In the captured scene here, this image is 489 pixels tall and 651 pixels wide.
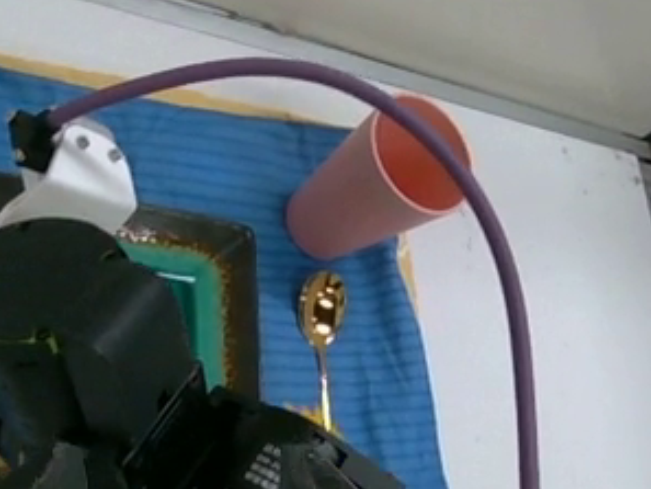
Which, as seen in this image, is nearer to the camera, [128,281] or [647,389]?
[128,281]

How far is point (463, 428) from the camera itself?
690mm

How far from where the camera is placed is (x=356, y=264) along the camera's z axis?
2.247 feet

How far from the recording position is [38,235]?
27.5 cm

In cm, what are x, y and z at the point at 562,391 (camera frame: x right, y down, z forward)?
(20.5, 13.0, 77.0)

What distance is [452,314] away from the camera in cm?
73.5

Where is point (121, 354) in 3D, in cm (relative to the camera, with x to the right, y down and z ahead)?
(-6.1, 3.3, 25.2)

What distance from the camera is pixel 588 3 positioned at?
2.676 feet

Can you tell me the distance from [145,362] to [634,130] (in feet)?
2.833

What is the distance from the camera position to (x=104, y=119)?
1.980 ft

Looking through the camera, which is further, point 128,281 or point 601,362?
point 601,362

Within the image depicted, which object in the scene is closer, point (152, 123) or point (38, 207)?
point (38, 207)

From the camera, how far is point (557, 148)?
2.989 feet

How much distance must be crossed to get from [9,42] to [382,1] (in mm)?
320

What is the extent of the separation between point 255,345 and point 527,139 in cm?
42.0

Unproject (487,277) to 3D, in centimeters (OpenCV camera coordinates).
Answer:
(13.9, 3.1, 77.3)

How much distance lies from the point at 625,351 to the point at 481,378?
0.632 feet

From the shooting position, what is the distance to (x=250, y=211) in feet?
2.127

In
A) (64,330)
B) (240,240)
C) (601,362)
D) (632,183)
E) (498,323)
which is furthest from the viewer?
(632,183)

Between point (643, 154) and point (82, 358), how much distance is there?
87.2 cm

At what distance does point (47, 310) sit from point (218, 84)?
461 millimetres

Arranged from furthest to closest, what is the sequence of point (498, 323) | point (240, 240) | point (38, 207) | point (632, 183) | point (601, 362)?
point (632, 183), point (601, 362), point (498, 323), point (240, 240), point (38, 207)

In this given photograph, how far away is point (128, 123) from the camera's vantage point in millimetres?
615
